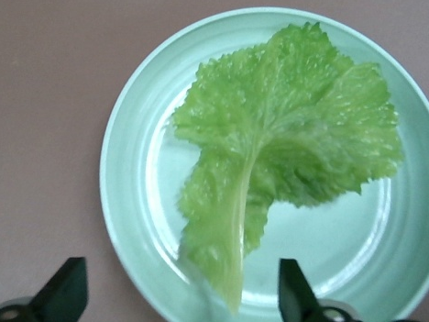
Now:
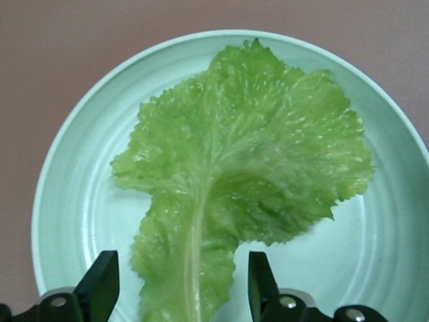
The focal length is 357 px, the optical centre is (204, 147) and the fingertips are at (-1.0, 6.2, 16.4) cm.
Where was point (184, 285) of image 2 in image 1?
[231, 229]
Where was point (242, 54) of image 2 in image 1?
[301, 34]
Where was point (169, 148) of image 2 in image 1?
[222, 108]
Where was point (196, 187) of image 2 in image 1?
[248, 148]
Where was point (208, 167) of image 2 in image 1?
[260, 132]
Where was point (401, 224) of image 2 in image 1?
[411, 207]
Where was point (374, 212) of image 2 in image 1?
[389, 193]
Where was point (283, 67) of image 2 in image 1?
[335, 53]
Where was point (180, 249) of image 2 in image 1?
[227, 198]
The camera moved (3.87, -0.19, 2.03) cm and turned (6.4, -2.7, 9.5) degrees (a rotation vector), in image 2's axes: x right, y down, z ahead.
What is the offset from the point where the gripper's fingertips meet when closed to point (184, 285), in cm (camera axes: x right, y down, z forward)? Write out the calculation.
Same point in image 1: (231, 229)
Lens distortion: small
Corrected for the turn = (231, 229) rotated by (-6.4, 2.7, -9.5) degrees = (266, 265)
Shift in x = 266 − 184 = 82 px
Pixels from centre = 266 − 204 = 62 px
Depth = (focal length × move right − pixels from centre × move ahead) / shift = (357 × 3.87 − 62 × 2.03) / 82 = (1381.59 − 125.86) / 82 = 1255.73 / 82 = 15.3 cm
Right of the camera = (x − centre x) × depth / focal length = (184 − 204) × 15.3 / 357 = -0.9 cm
Down from the camera = (y − centre y) × depth / focal length = (285 − 147) × 15.3 / 357 = 5.9 cm
Offset = (right, down, depth) − fingertips = (-0.9, 5.9, 15.3) − (-1.0, 6.2, 16.4) = (0.1, -0.3, -1.1) cm
Between the fingers? yes
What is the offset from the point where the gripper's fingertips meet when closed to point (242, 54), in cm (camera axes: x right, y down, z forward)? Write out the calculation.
Same point in image 1: (301, 34)
Lens distortion: small
Corrected for the turn = (301, 34) rotated by (-6.4, 2.7, -9.5) degrees = (299, 60)
Shift in x = 299 − 242 = 57 px
Pixels from centre = 299 − 204 = 95 px
Depth = (focal length × move right − pixels from centre × move ahead) / shift = (357 × 3.87 − 95 × 2.03) / 57 = (1381.59 − 192.85) / 57 = 1188.74 / 57 = 20.9 cm
Right of the camera = (x − centre x) × depth / focal length = (242 − 204) × 20.9 / 357 = 2.2 cm
Down from the camera = (y − centre y) × depth / focal length = (54 − 147) × 20.9 / 357 = -5.4 cm
Offset = (right, down, depth) − fingertips = (2.2, -5.4, 20.9) − (-1.0, 6.2, 16.4) = (3.2, -11.6, 4.5) cm
Between the fingers? no
